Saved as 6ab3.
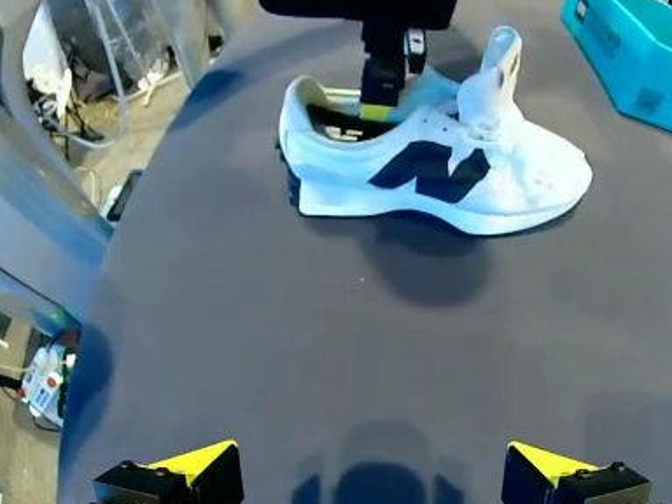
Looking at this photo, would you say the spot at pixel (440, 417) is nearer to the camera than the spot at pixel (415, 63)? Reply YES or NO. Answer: NO.
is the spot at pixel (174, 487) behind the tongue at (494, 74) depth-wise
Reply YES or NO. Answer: NO.
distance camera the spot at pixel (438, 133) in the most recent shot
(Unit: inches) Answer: Estimated at 10.2 inches.
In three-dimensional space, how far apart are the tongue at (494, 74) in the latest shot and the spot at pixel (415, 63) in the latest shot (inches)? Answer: Approximately 2.5 inches.
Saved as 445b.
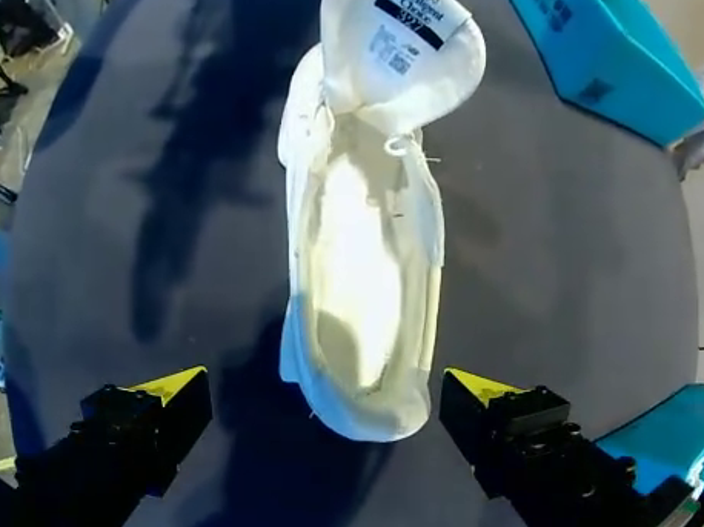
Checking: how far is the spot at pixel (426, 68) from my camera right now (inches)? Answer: Looks like 4.8 inches.
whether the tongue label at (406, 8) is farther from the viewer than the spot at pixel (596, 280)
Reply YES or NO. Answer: NO.
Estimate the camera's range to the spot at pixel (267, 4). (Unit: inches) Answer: About 11.3 inches.
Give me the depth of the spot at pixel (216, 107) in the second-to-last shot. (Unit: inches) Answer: Looks like 18.9 inches.
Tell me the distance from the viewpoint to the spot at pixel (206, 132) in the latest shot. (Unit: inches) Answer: Somewhere near 9.7 inches.
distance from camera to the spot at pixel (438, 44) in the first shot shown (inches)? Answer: I'd say 19.7 inches.
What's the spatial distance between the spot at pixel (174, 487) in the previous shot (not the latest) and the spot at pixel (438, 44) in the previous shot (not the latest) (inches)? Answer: approx 24.0 inches
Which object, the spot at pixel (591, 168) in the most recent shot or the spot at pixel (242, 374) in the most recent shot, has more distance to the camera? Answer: The more distant is the spot at pixel (591, 168) in the most recent shot.
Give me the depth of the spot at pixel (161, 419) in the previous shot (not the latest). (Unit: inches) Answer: Roughly 10.8 inches.
